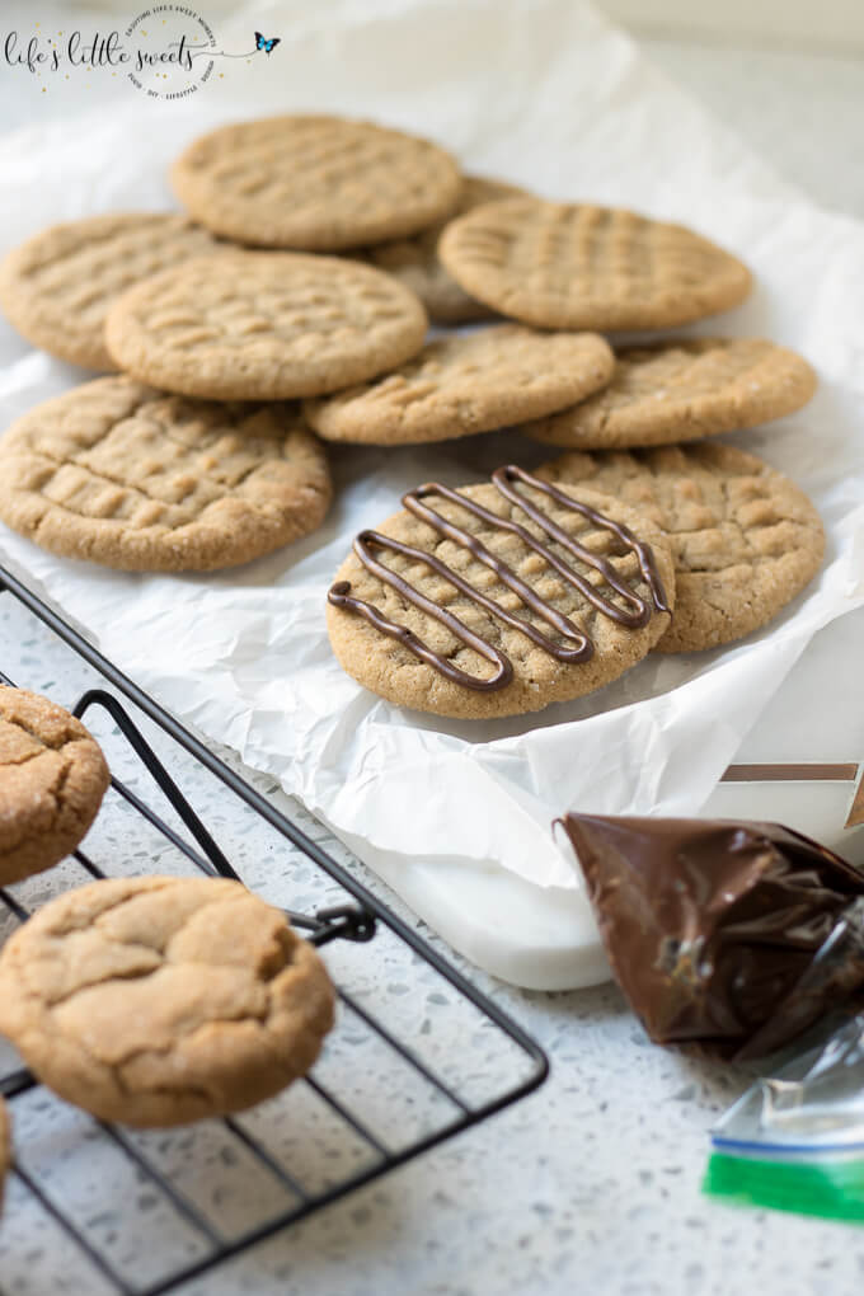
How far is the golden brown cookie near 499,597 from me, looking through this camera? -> The golden brown cookie near 499,597 has a depth from the camera of 0.436 meters.
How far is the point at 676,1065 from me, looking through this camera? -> The point at 676,1065 has a depth from the camera of 0.374 meters.
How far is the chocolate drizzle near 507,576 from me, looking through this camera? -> The chocolate drizzle near 507,576 has a depth from the camera of 0.439 meters.
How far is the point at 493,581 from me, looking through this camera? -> The point at 493,581 has a depth from the camera of 0.440 meters.
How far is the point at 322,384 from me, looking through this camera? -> The point at 322,384 has a depth from the camera of 0.485 meters.
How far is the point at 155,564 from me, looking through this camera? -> The point at 155,564 has a depth from the camera of 0.463 meters.
